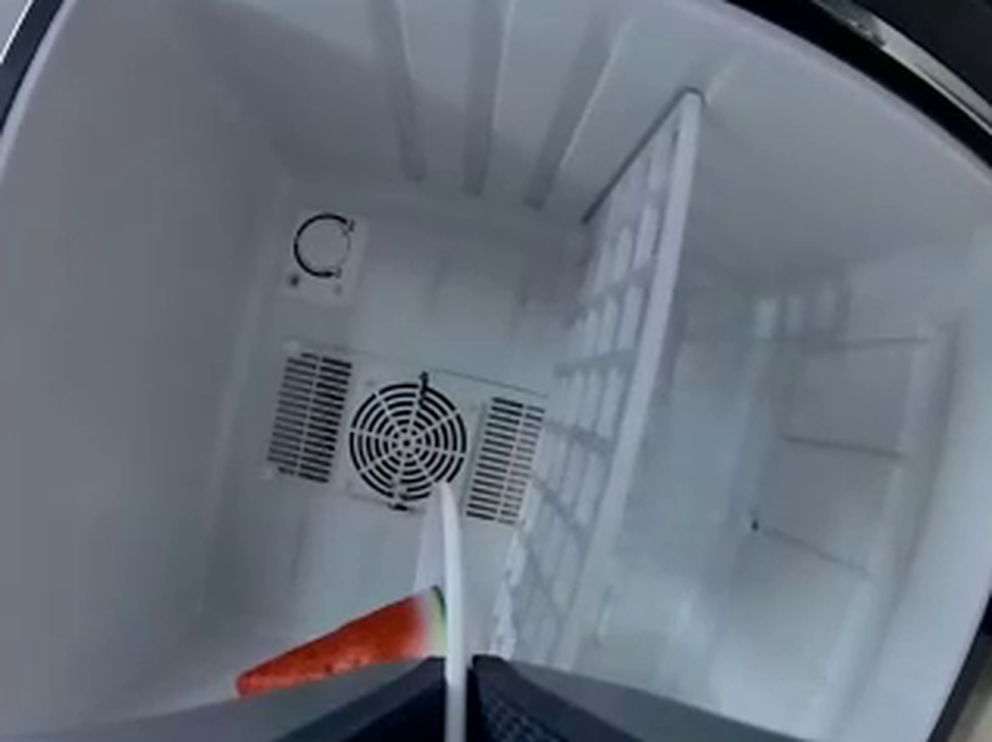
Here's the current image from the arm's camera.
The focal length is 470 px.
What's the minimum gripper opening that fits around the round vent? Give it in millimetres. Tell me briefly. Somewhere near 83 mm.
The round vent is how far from the camera? Give it in millimetres. Answer in a sentence. Its depth is about 319 mm.
